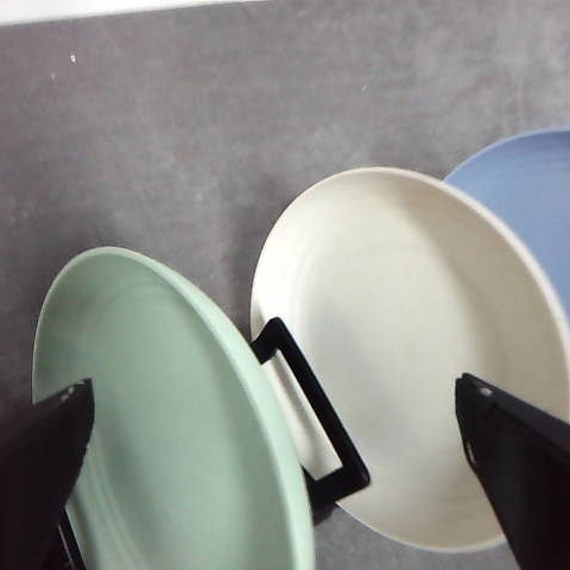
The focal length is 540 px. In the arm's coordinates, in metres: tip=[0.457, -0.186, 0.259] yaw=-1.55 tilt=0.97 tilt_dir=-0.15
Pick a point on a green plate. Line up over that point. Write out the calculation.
Green plate: pixel (191, 483)
Spot straight below the gripper: (208, 525)
Gap right in the image ≈ -0.008 m
Gap up in the image ≈ 0.017 m
Image right, in the arm's axes = (cos(yaw), sin(yaw)) = (cos(-1.55), sin(-1.55)) = (0.021, -1.000)
Image up, in the arm's axes = (-sin(yaw), cos(yaw)) = (1.000, 0.021)
Move = gap right × image right + gap up × image up = -0.008 × (0.021, -1.000) + 0.017 × (1.000, 0.021) = (0.017, 0.008) m
Target = tip + move = (0.457, -0.186) + (0.017, 0.008) = (0.474, -0.178) m
Distance to move = √(0.017² + 0.008²) = 0.019 m
Lined up already (within 0.02 m)? 0.019 < 0.02, so yes
